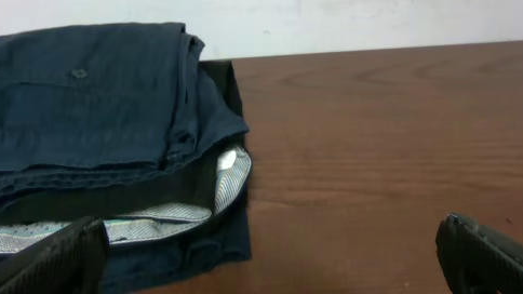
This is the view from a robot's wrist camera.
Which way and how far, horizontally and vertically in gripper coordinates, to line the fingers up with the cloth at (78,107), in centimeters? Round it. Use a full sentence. Move the gripper 17 centimeters to the left and 6 centimeters down.
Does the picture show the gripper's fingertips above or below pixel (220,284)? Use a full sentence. In the picture, the gripper's fingertips are above pixel (220,284).
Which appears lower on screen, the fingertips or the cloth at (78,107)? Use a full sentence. In the camera image, the fingertips appear lower than the cloth at (78,107).
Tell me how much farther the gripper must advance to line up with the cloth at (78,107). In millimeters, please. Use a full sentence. In the gripper's forward direction, the gap from the tips to the cloth at (78,107) measures 194 millimeters.
